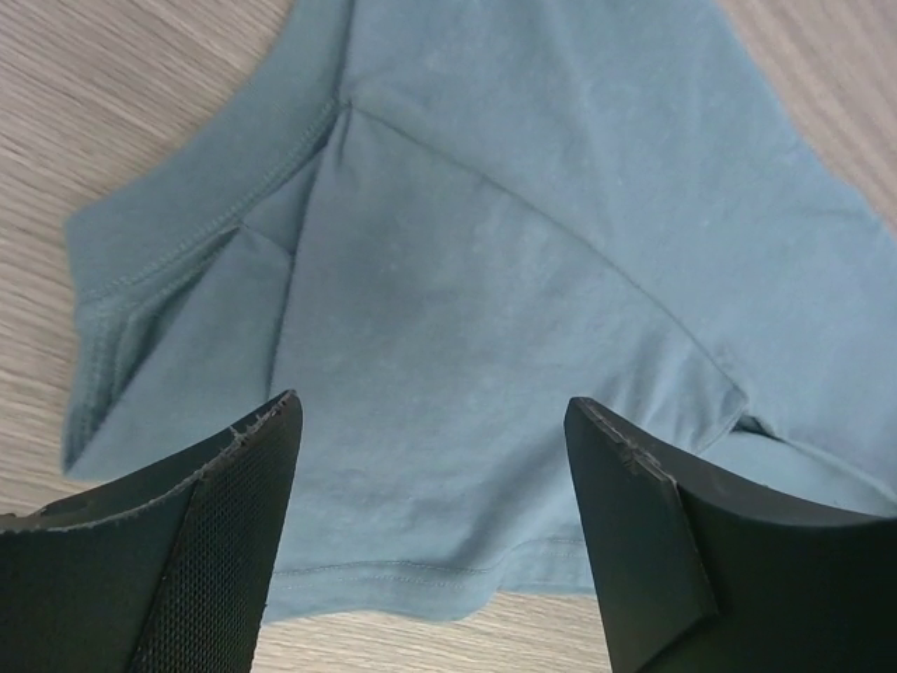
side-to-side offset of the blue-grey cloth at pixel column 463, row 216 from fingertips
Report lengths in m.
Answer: That's 0.009 metres right.
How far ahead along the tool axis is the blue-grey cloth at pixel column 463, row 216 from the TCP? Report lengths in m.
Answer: 0.083 metres forward.
